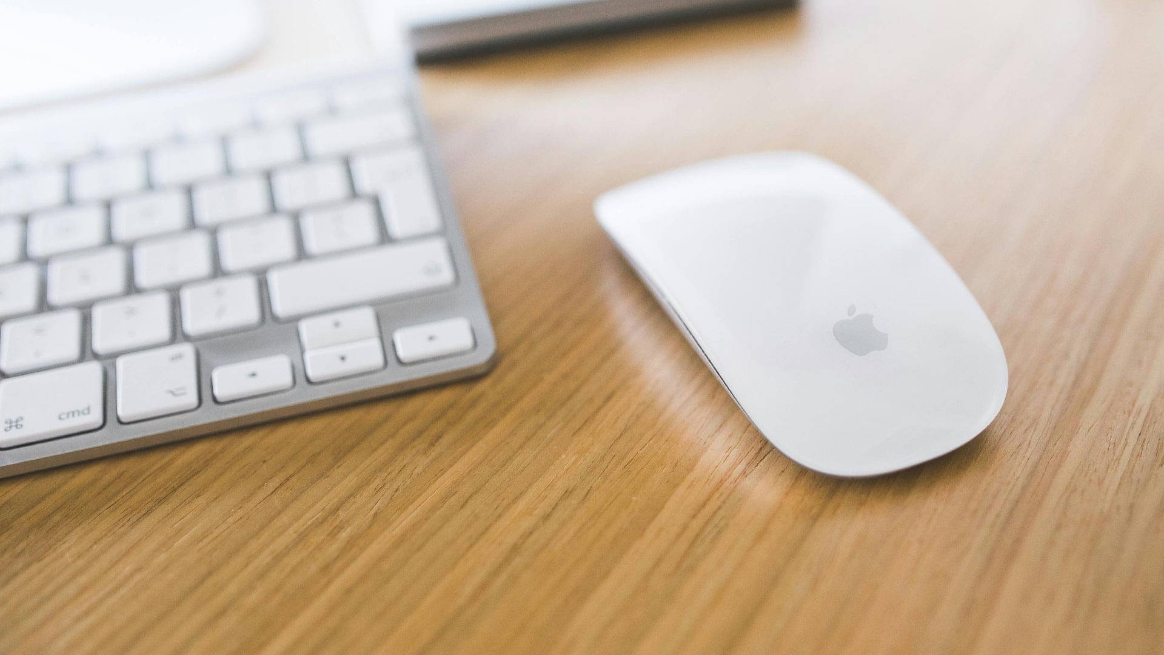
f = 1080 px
(1) Would a ruler show the white computer mouse at (815, 307) as wider than 0.024 m? (yes/no)
Solution: yes
(2) Straight-line distance, the keyboard key at (360, 278) to the arrow key at (344, 360) in m? Round it.
Solution: 0.02 m
(3) Actual length of the keyboard key at (360, 278), please. [m] Round it.
Solution: 0.04 m
